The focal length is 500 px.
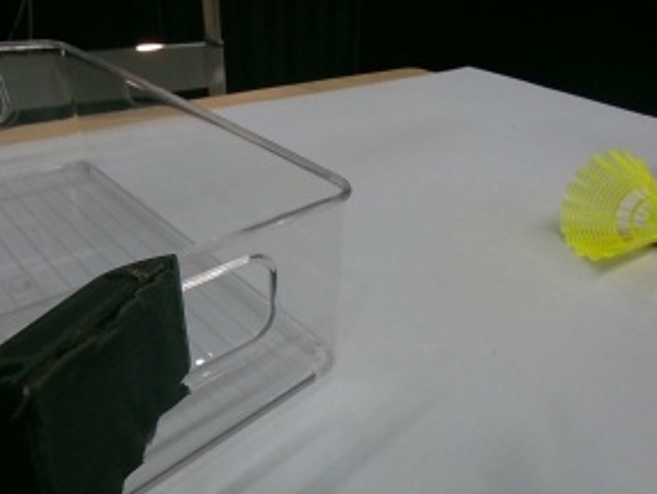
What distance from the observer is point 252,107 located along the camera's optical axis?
1.591ft

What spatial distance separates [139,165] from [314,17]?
5.377 feet

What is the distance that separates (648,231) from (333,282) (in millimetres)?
206

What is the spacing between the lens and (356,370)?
0.202 m

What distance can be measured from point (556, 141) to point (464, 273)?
260 millimetres

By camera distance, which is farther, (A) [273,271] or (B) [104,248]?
(B) [104,248]

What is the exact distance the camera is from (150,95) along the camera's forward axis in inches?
10.17

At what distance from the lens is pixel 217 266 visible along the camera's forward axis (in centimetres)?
14.1

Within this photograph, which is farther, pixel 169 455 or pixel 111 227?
pixel 111 227

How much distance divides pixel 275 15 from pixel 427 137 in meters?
1.474

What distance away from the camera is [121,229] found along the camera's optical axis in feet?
0.928

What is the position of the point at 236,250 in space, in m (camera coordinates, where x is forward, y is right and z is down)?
(0.142, -0.025, 0.001)

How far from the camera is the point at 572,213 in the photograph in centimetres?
28.0

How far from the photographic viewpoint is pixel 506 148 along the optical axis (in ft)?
1.403

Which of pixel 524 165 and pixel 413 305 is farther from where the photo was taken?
pixel 524 165

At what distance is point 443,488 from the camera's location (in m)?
0.159

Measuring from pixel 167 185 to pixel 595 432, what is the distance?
231 millimetres

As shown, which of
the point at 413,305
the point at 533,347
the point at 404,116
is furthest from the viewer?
the point at 404,116

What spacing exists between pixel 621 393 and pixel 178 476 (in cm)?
17.2

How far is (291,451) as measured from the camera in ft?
0.560

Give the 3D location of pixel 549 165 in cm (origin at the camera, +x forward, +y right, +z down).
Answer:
(40.3, 18.6, -6.9)

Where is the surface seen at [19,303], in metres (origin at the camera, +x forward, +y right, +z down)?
(0.229, -0.131, 0.024)

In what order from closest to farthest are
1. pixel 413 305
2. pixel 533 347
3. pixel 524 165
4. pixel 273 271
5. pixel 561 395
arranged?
pixel 273 271, pixel 561 395, pixel 533 347, pixel 413 305, pixel 524 165
